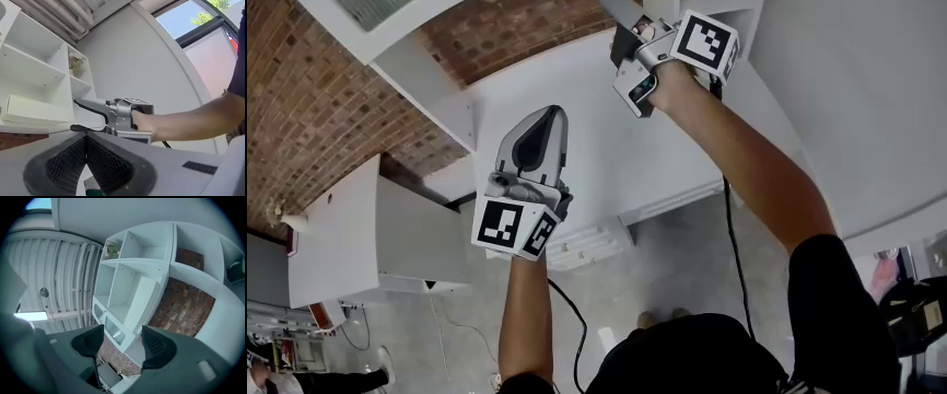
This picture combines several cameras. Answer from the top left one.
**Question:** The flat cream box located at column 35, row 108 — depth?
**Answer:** 276 mm

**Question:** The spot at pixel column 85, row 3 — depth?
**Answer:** 1231 mm

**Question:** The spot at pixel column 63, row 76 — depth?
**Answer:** 605 mm

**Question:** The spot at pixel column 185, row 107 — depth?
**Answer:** 967 mm

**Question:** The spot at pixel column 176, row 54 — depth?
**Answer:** 1048 mm

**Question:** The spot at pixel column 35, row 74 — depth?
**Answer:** 480 mm

